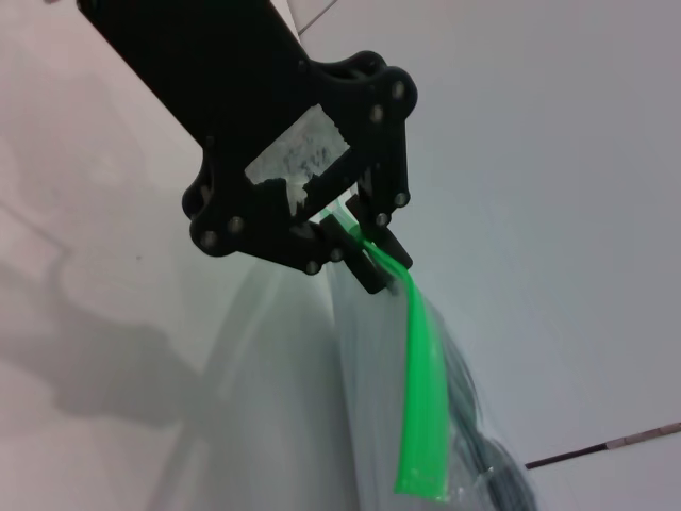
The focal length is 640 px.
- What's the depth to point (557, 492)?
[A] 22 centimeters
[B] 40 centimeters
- B
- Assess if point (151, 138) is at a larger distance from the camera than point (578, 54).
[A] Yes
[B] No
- B
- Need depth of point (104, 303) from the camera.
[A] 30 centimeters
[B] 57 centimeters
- A
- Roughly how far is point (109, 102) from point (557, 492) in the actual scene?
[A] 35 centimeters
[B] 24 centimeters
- A
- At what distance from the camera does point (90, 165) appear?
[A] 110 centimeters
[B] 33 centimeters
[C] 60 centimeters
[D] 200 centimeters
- B
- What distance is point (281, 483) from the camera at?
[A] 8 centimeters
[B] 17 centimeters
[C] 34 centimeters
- C
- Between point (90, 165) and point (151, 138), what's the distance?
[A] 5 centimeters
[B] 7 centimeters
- A
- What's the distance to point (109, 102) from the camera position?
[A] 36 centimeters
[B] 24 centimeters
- A
